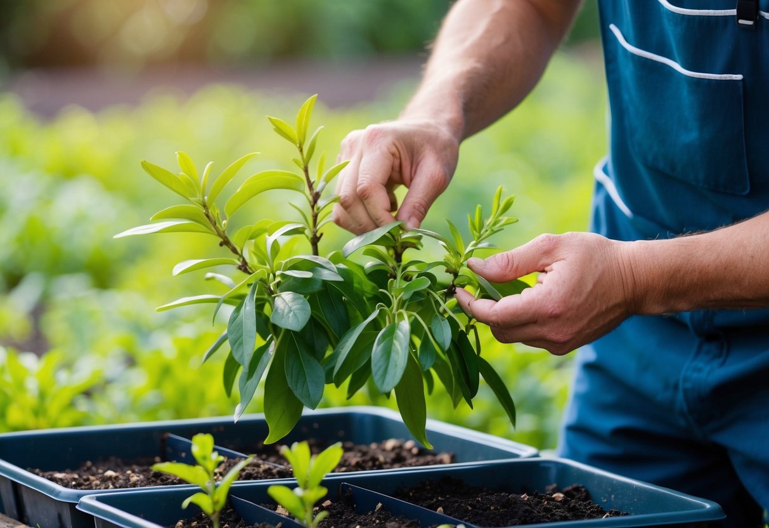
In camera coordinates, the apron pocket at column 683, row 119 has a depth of 118.0 centimeters.
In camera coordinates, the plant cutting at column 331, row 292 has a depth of 105.3 centimeters.
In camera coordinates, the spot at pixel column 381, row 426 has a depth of 128.9 centimeters.
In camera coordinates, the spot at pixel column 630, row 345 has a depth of 127.4 centimeters.
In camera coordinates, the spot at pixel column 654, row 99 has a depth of 120.6 centimeters.
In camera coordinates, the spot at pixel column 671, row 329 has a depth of 124.5 centimeters.
